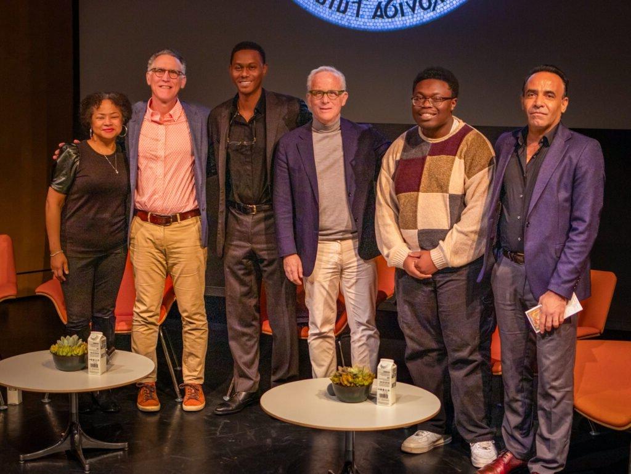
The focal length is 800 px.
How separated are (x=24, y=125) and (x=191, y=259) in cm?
366

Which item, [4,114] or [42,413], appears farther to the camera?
[4,114]

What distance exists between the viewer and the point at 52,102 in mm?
7434

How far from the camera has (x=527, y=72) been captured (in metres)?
5.40

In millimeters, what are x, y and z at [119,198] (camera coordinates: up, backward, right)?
(210, -4391, -1078)

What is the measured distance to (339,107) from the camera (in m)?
4.14

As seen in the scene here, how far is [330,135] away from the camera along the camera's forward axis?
417cm

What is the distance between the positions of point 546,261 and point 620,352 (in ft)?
2.83

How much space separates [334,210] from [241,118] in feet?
2.48

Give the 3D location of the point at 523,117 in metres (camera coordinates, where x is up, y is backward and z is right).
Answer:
(0.82, -5.45, 1.42)

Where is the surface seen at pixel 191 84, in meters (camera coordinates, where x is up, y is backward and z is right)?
(1.23, -6.42, -0.99)

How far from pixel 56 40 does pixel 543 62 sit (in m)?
4.43

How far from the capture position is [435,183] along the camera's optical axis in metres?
3.78

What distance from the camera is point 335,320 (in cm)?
439

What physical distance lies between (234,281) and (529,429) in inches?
69.7

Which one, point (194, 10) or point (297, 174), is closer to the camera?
point (297, 174)

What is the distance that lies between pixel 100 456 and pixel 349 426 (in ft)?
4.90

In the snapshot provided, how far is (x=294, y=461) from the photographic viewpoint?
3877 millimetres

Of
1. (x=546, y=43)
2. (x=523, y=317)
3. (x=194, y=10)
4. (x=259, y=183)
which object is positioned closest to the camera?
(x=523, y=317)

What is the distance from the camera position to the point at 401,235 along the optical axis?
3.95m

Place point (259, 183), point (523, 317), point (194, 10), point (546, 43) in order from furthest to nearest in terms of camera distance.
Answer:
point (194, 10)
point (546, 43)
point (259, 183)
point (523, 317)

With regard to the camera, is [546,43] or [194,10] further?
[194,10]

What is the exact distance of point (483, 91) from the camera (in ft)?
18.1
